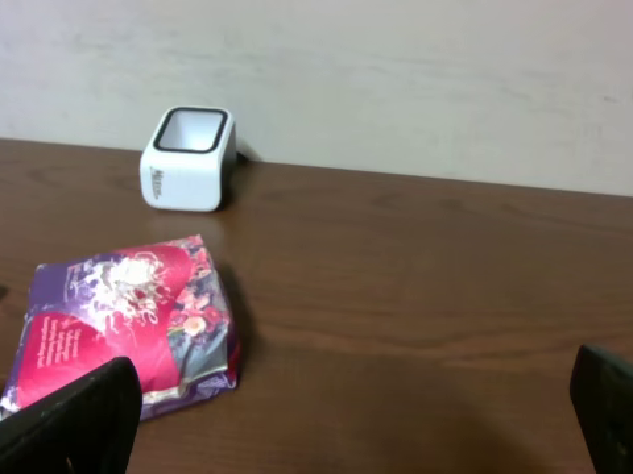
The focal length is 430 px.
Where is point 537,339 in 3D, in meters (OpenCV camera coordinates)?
(0.180, 0.083, 0.335)

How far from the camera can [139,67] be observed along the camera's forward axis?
58.8cm

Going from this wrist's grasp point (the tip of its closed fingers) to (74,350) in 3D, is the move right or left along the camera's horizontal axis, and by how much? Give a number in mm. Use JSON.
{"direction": "left", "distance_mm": 139}

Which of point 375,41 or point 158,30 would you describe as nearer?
point 375,41

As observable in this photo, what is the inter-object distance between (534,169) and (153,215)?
49.9 centimetres

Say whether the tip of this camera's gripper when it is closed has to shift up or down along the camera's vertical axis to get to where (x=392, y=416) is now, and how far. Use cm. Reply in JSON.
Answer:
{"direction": "down", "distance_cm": 8.2}

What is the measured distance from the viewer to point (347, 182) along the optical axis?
22.86 inches

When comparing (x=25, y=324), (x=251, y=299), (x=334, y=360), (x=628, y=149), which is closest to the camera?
(x=25, y=324)

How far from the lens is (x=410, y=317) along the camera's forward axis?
1.163ft

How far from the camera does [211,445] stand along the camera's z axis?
0.847 ft

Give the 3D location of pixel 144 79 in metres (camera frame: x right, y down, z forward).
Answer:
(-0.233, -0.214, 0.596)

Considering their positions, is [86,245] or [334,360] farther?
[86,245]

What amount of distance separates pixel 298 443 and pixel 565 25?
53.4 cm

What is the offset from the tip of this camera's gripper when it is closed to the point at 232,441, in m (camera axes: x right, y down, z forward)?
(-0.056, 0.089, 0.166)

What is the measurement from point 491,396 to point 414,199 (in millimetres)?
302

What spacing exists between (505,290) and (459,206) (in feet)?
0.55

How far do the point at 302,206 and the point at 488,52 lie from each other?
0.30 metres

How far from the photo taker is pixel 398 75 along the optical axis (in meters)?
0.54

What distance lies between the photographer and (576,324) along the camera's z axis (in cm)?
35.1

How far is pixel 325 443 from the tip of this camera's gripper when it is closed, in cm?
18.8

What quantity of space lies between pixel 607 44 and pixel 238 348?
1.779 feet

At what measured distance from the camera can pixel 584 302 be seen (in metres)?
0.38

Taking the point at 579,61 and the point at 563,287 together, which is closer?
the point at 563,287

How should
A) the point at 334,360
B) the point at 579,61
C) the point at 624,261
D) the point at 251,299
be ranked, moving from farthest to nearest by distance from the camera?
the point at 579,61, the point at 624,261, the point at 251,299, the point at 334,360

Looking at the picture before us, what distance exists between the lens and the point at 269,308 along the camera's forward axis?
0.36m

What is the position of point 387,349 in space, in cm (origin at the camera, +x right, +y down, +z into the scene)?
(5.5, 8.6, 32.5)

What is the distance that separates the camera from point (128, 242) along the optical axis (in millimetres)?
440
